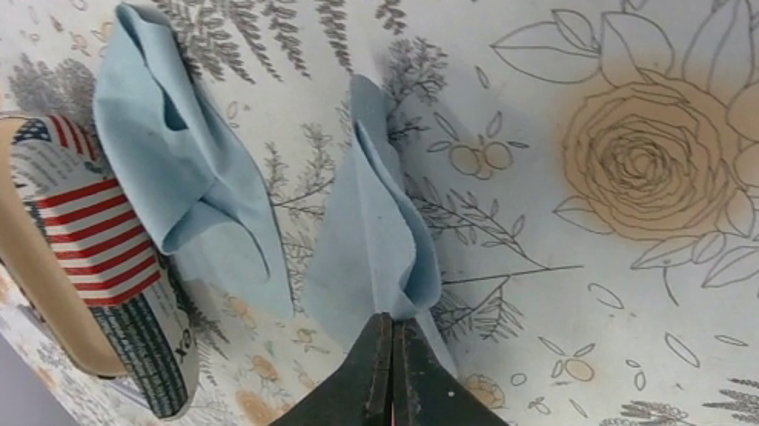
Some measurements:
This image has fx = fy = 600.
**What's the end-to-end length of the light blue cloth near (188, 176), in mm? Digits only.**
127

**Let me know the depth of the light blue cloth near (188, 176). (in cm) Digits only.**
24.2

